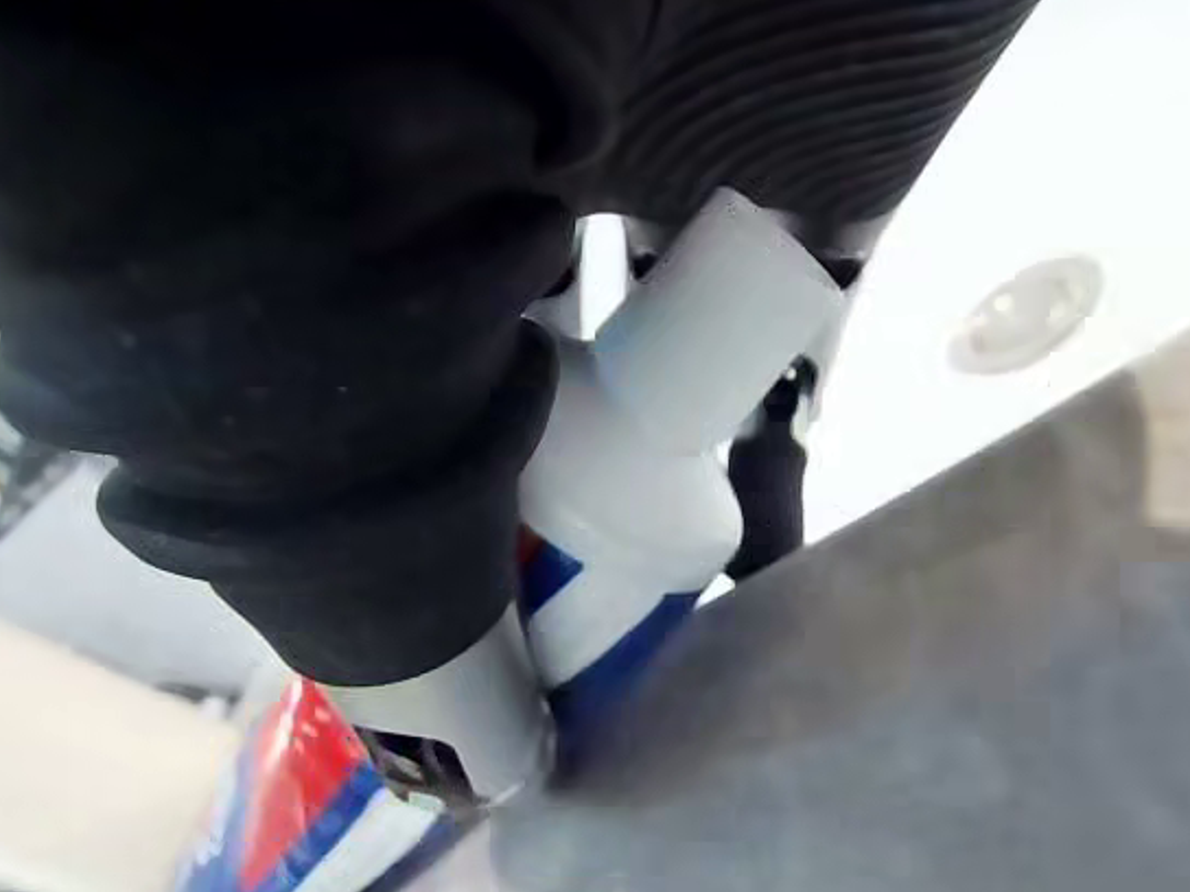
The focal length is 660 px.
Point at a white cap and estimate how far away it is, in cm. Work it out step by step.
Position in the image: (733, 300)
Endpoints: (653, 272), (770, 384)
Span in the image = √((770 − 653)² + (384 − 272)²) = 162 px
Physical span ≈ 2.0 cm
Depth = focal length × physical span ÷ span in the image = 660 × 2.0 ÷ 162 = 8.1 cm
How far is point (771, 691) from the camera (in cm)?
11.7
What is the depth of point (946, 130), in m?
0.076
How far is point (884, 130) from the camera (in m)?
0.071
